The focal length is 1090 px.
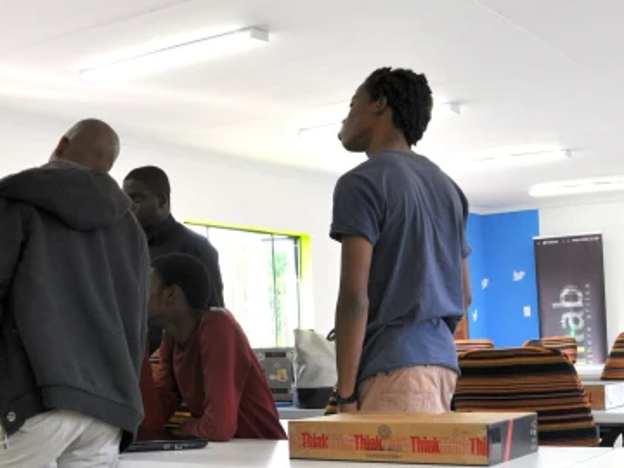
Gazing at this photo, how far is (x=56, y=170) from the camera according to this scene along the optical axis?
224cm

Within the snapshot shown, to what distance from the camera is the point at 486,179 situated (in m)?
11.6

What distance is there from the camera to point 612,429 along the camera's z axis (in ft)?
14.4

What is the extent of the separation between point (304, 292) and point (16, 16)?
5.97 m

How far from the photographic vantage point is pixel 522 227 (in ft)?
45.7

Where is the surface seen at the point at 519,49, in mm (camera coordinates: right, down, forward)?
(1184, -1063, 6493)

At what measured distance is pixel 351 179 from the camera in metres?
2.47

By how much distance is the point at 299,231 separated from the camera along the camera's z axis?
35.3 feet

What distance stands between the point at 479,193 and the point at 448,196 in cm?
1020

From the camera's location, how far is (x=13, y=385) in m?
2.14

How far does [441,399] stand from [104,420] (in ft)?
2.45

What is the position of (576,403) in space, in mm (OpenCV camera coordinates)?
(711, 459, 3024)

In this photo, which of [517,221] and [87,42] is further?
[517,221]

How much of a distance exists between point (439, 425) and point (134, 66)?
4.83 metres

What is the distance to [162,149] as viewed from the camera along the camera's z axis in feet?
29.5

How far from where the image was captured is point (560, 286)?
13664mm

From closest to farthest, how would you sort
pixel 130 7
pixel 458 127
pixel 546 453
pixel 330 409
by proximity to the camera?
pixel 546 453 < pixel 330 409 < pixel 130 7 < pixel 458 127

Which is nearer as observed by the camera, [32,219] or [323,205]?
[32,219]

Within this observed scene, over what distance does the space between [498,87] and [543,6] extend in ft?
5.72

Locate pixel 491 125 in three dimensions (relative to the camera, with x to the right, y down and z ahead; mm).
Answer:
(1371, -832, 8638)

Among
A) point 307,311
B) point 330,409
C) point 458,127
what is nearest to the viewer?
point 330,409

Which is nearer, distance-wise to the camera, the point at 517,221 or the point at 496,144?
the point at 496,144

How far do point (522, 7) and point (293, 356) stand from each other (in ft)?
7.12
